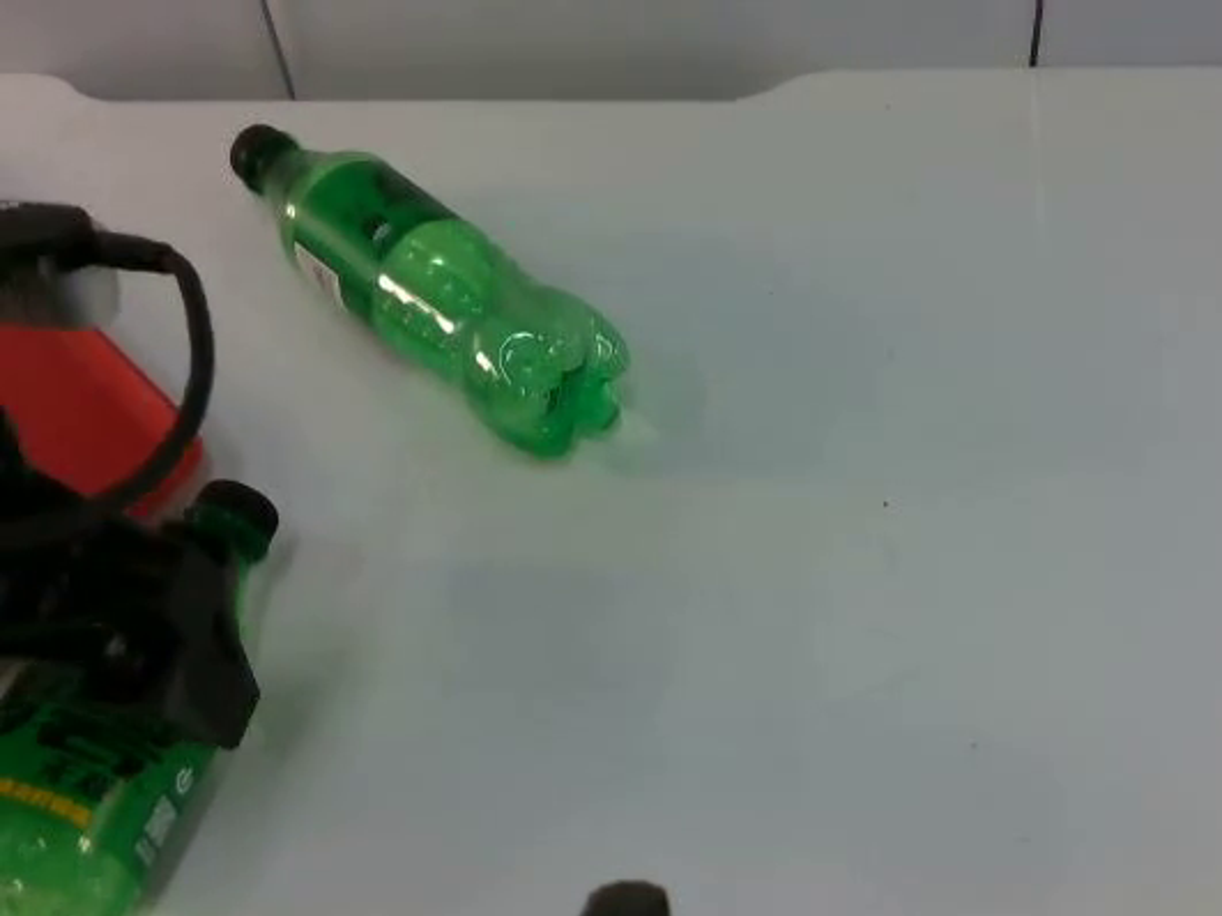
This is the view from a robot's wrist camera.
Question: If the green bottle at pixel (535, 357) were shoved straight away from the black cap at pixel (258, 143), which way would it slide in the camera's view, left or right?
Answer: right

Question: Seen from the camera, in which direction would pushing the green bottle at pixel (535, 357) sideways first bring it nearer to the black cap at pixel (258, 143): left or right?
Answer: left

